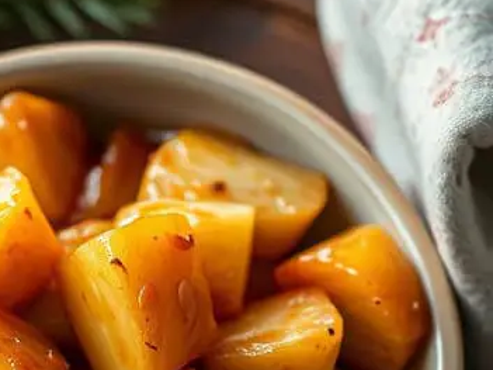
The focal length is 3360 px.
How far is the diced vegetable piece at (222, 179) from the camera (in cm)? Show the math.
Edges: (149, 157), (317, 219)
Physical span ≈ 3.8 cm
Span in pixels = √((317 − 149)² + (219 − 157)²) = 179 px
Distance = focal length × physical span / span in pixels = 3360 × 3.8 / 179 = 71.3 cm
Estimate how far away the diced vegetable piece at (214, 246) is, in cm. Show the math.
Edges: (114, 222), (254, 222)
Physical span ≈ 2.8 cm
Span in pixels = 254 − 114 = 140 px
Distance = focal length × physical span / span in pixels = 3360 × 2.8 / 140 = 67.2 cm
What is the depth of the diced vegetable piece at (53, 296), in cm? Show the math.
Edges: (91, 219), (54, 343)
Physical span ≈ 2.6 cm
Span in pixels = √((91 − 54)² + (343 − 219)²) = 129 px
Distance = focal length × physical span / span in pixels = 3360 × 2.6 / 129 = 67.7 cm
